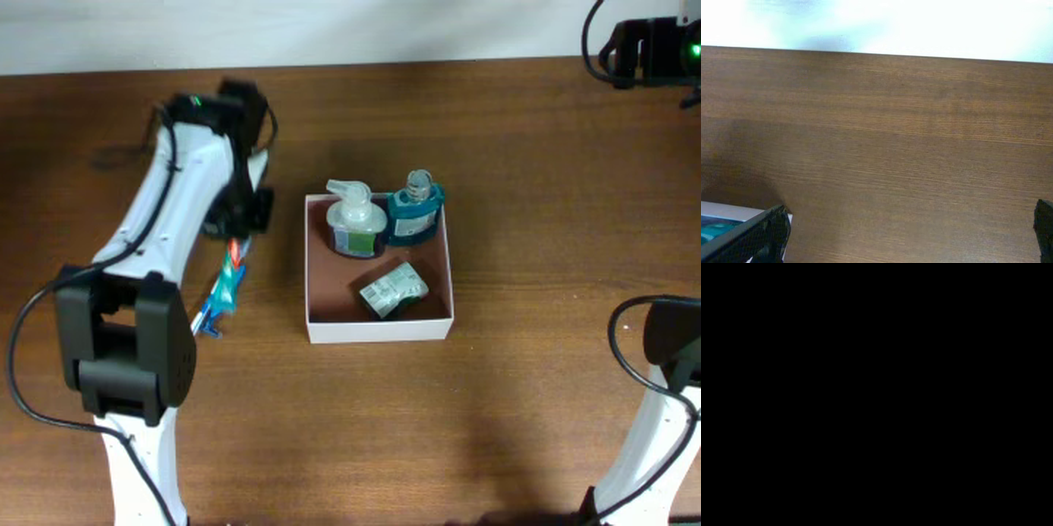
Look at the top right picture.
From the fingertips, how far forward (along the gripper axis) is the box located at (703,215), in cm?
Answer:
16.7 centimeters.
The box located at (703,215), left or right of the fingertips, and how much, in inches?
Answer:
10.6 inches to the left.
